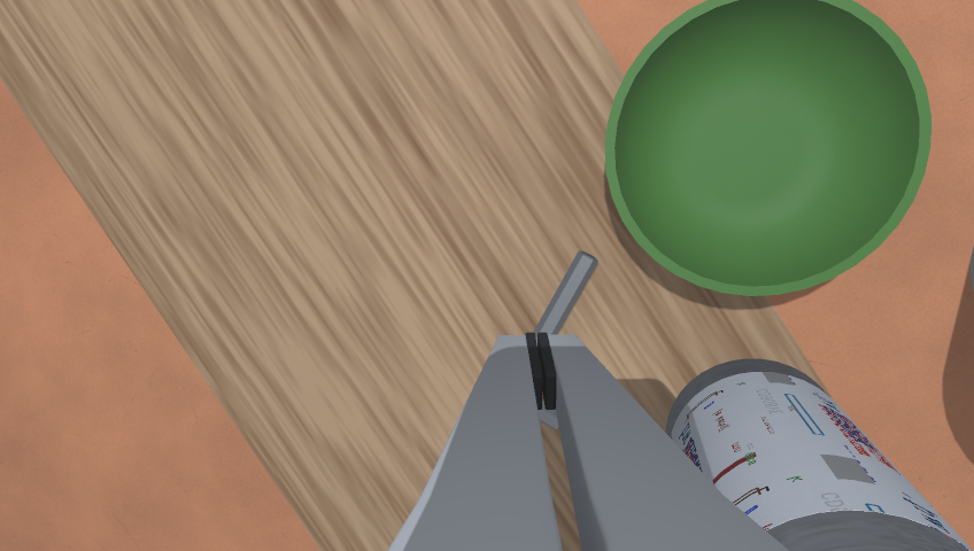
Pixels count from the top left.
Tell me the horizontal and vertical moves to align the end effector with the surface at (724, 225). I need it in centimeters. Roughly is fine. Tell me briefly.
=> Shift it 7 centimeters right and 1 centimeter up.
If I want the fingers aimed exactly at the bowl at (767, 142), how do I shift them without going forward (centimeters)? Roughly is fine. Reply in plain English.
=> Needs 8 centimeters right and 4 centimeters up to point at the bowl.
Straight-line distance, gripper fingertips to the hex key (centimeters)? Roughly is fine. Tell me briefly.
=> Approximately 8 centimeters.
